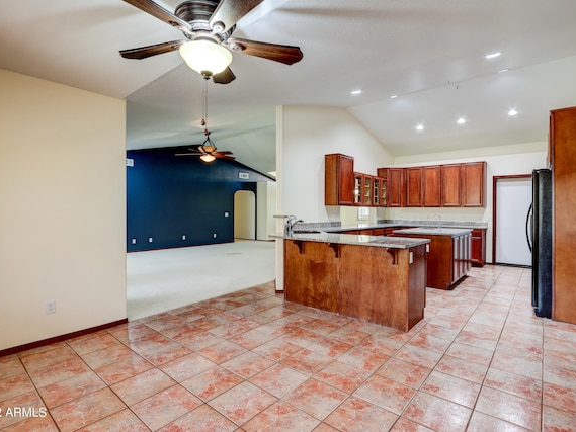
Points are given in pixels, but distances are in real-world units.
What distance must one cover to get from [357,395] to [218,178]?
9.99 m

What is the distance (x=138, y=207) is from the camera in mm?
8991

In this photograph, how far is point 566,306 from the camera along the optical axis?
321 cm

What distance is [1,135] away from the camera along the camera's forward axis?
2.71 metres

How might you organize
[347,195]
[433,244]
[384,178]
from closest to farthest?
[433,244]
[347,195]
[384,178]

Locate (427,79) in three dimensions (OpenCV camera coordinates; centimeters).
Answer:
(188, -183, 407)

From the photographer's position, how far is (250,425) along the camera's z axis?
1.78 metres

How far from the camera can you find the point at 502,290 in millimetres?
4520

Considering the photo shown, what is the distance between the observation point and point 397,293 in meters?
3.14

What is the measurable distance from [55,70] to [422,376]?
12.9 feet

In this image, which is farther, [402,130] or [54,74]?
[402,130]

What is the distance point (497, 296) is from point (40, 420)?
16.4 feet

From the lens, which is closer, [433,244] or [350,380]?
[350,380]

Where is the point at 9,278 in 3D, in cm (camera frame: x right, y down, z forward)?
(-243, 55, 277)

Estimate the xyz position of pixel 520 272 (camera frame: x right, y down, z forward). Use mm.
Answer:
(4464, 1085, 5738)

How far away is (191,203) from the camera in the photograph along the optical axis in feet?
34.0

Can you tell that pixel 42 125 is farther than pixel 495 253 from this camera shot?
No

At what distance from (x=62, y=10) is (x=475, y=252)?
7.24 metres

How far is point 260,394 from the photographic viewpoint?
2.08 metres

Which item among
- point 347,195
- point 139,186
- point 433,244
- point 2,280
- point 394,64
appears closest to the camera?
point 2,280

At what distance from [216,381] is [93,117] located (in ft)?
9.26

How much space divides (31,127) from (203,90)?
6.04 feet

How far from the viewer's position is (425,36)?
115 inches
